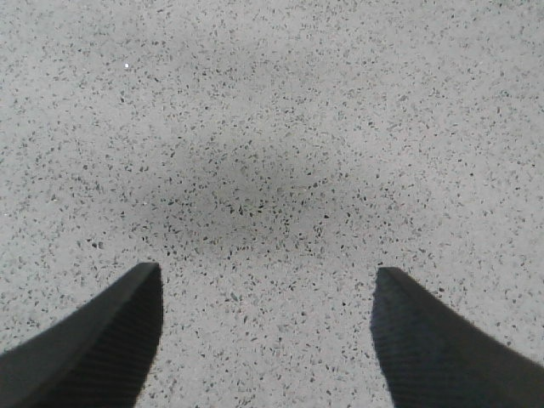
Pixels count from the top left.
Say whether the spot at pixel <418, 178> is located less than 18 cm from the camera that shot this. No.
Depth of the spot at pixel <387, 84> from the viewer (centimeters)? 27.8 cm.
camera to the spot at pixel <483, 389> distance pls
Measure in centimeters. 6.7 cm.
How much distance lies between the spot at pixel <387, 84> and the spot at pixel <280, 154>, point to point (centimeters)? 8.7 cm.
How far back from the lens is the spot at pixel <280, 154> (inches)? 10.3 in.
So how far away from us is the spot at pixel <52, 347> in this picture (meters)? 0.072 m.
